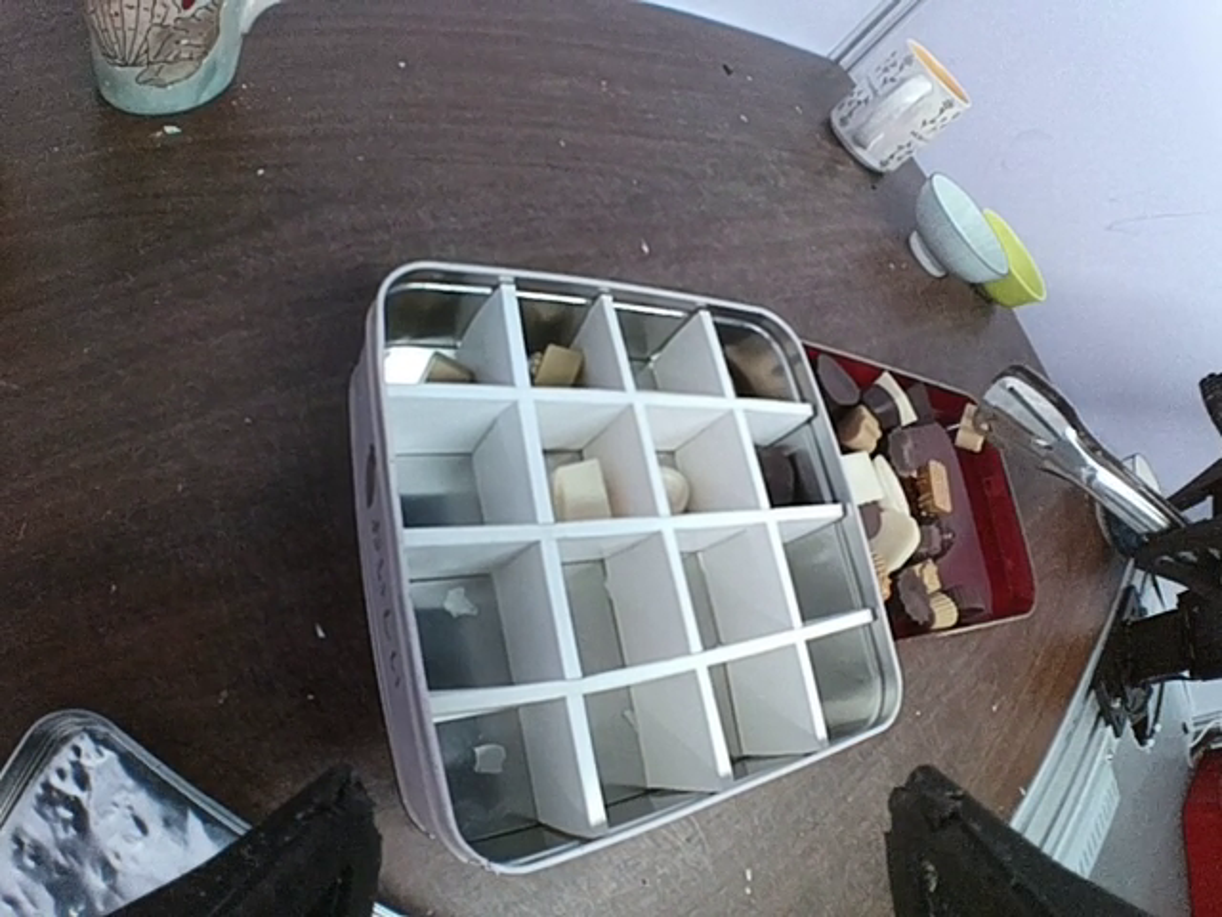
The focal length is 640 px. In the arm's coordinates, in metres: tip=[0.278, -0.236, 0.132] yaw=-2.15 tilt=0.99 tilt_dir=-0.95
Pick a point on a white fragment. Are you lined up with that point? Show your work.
White fragment: at (461, 606)
Where the gripper would land if lowered vertically: (453, 787)
Gap right in the picture ≈ -0.003 m
Gap up in the picture ≈ 0.060 m
Picture right, in the arm's axes = (cos(yaw), sin(yaw)) = (cos(-2.15), sin(-2.15)) = (-0.547, -0.837)
Picture up, in the arm's axes = (-sin(yaw), cos(yaw)) = (0.837, -0.547)
Move = gap right × picture right + gap up × picture up = -0.003 × (-0.547, -0.837) + 0.060 × (0.837, -0.547) = (0.052, -0.030) m
Goal = tip + move = (0.278, -0.236) + (0.052, -0.030) = (0.330, -0.266) m
Length of the move = √(0.052² + (-0.030)²) = 0.060 m
Lined up (within 0.02 m)? 0.060 ≥ 0.02, so no
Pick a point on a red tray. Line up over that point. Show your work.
Red tray: at (995, 511)
Where the gripper would land if lowered vertically: (453, 787)
Gap right in the picture ≈ 0.367 m
Gap up in the picture ≈ 0.175 m
Picture right, in the arm's axes = (cos(yaw), sin(yaw)) = (cos(-2.15), sin(-2.15)) = (-0.547, -0.837)
Picture up, in the arm's axes = (-sin(yaw), cos(yaw)) = (0.837, -0.547)
Move = gap right × picture right + gap up × picture up = 0.367 × (-0.547, -0.837) + 0.175 × (0.837, -0.547) = (-0.054, -0.403) m
Goal = tip + move = (0.278, -0.236) + (-0.054, -0.403) = (0.224, -0.639) m
Length of the move = √((-0.054)² + (-0.403)²) = 0.407 m
Lined up before moving (within 0.02 m)? 0.407 ≥ 0.02, so no
